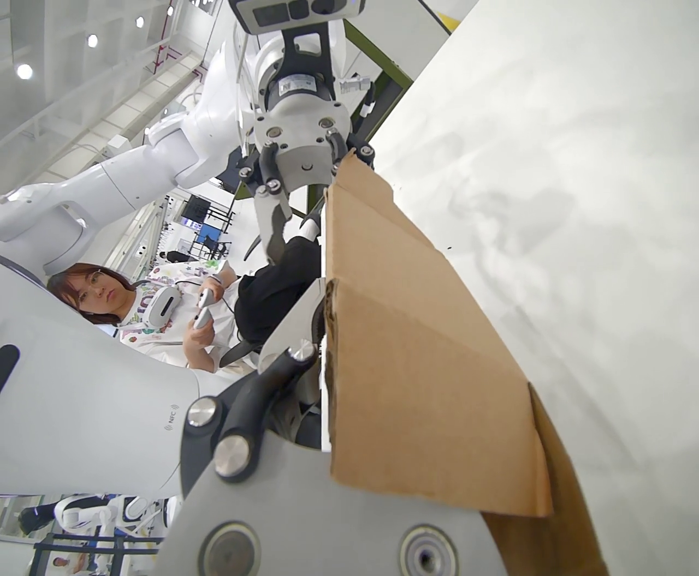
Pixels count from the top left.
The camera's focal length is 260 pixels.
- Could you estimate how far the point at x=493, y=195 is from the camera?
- ~27.0 cm
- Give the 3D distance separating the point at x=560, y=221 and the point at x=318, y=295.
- ~22.3 cm
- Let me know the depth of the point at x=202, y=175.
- ~40.5 cm
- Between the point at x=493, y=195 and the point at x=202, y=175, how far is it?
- ~41.3 cm
